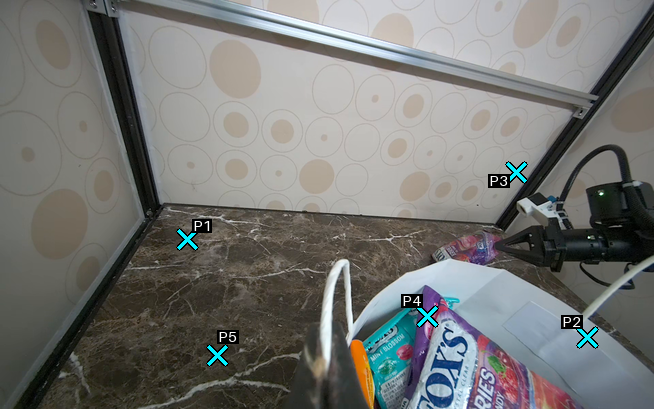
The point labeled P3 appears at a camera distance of 795 millimetres.
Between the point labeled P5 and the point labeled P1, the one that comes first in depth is the point labeled P5.
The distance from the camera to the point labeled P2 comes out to 190 millimetres.
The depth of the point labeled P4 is 210 millimetres.
